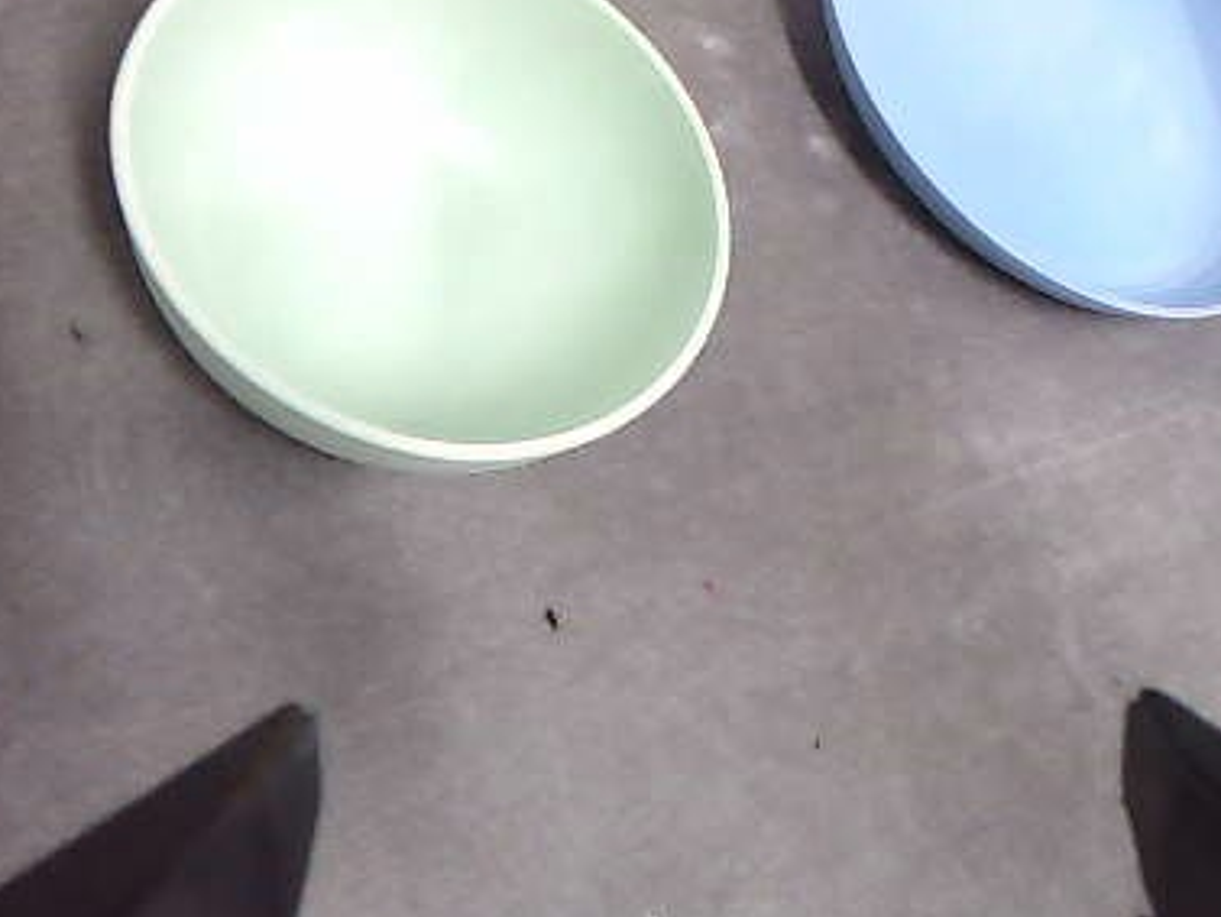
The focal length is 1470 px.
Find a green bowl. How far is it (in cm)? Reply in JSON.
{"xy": [419, 183], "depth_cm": 37.4}
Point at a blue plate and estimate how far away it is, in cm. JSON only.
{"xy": [1073, 69], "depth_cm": 50.9}
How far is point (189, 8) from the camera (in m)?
0.314
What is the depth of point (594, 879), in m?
0.330
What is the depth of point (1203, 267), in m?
0.490
